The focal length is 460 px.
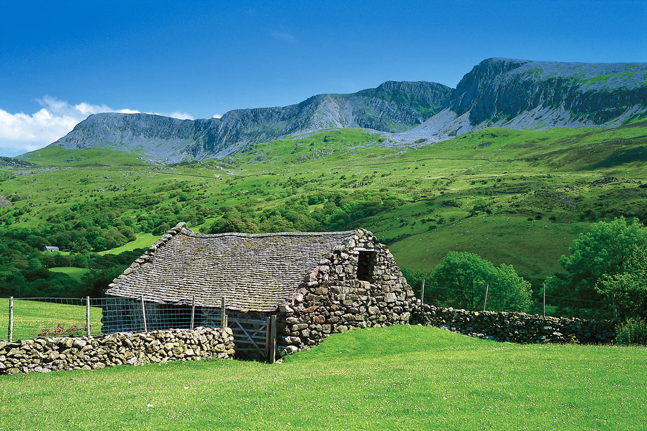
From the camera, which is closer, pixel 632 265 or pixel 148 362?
pixel 148 362

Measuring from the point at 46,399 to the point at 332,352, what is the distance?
11455mm

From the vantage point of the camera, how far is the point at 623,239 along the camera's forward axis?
1663 inches

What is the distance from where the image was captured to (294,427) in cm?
962

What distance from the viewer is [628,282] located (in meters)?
25.4

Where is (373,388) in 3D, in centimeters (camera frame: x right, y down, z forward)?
(138, 477, 1262)

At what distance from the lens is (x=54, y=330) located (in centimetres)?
2234

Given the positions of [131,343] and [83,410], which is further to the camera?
[131,343]

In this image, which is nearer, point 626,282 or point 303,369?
point 303,369

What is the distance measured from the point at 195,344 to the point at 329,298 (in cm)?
648

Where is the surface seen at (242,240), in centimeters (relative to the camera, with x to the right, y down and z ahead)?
(-492, 149, 2770)

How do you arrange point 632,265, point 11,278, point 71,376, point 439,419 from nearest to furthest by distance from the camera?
point 439,419
point 71,376
point 632,265
point 11,278

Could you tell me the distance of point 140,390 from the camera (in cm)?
1207

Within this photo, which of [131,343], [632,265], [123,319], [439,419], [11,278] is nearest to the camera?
[439,419]

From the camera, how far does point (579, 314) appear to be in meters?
43.8

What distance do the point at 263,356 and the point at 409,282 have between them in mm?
43569

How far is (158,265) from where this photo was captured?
86.2ft

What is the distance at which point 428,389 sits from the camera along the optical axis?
12430 millimetres

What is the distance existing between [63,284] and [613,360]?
69.1m

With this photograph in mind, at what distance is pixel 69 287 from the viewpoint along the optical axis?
6294 cm

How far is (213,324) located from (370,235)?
924cm

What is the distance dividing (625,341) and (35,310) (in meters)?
41.4

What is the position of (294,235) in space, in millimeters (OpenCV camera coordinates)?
(-1702, 1140, 26484)
